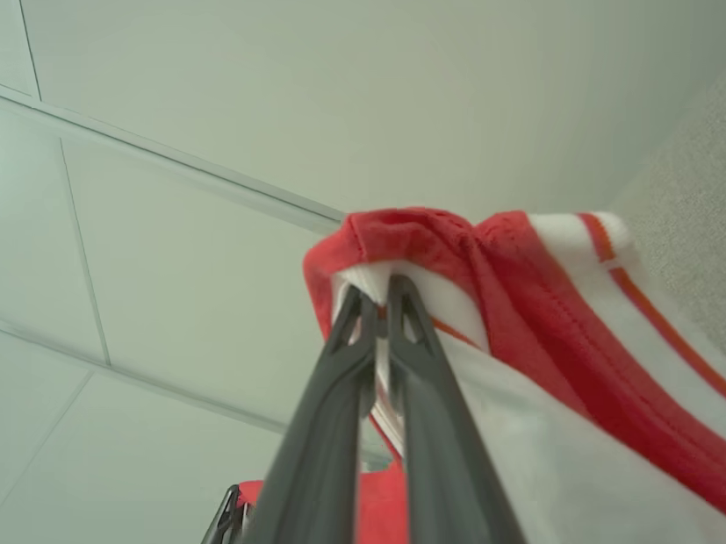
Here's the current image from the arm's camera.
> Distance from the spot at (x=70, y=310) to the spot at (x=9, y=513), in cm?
Around 50.4 cm.
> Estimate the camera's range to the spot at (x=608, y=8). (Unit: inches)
Around 19.2 in.
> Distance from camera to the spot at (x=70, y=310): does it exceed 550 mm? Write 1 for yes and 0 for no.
1
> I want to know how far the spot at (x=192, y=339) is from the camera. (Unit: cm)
Around 103.1 cm.
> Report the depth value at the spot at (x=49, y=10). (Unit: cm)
Around 58.7 cm.
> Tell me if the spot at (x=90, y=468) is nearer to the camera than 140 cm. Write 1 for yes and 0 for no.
1
